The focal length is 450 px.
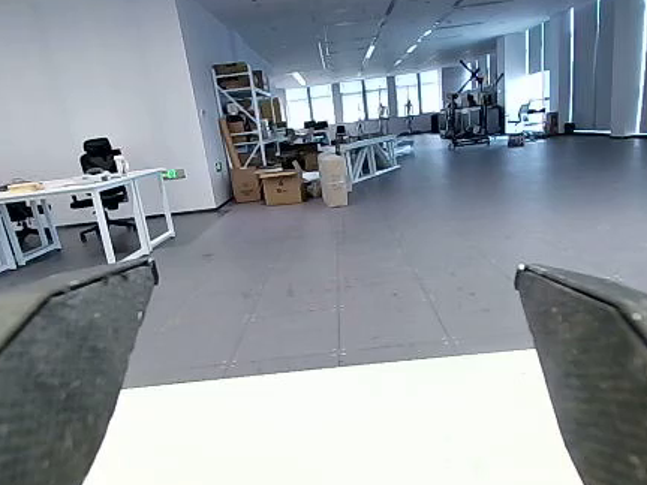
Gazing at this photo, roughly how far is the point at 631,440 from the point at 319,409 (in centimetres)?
34.9

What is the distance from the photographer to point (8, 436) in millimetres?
57

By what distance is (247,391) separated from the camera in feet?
1.398

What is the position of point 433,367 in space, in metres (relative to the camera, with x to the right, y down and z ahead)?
(0.104, 0.118, 0.419)

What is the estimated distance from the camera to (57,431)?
6.7cm

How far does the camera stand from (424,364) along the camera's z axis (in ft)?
1.398

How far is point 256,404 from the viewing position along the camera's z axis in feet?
1.331

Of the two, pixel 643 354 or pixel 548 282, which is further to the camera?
pixel 548 282

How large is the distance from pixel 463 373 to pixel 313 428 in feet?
0.476

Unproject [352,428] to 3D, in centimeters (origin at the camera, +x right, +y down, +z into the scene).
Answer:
(2.3, 14.8, 35.6)

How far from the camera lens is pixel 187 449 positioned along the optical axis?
36.3cm

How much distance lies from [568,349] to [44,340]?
8.1 cm

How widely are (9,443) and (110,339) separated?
24mm

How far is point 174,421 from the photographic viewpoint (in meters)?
0.401

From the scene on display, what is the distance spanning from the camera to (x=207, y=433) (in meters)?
0.378

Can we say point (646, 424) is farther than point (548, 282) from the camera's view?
No

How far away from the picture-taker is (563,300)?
7.6cm

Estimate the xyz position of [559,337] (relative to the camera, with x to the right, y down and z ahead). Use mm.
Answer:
(42, 17, 78)

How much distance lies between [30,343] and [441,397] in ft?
1.192
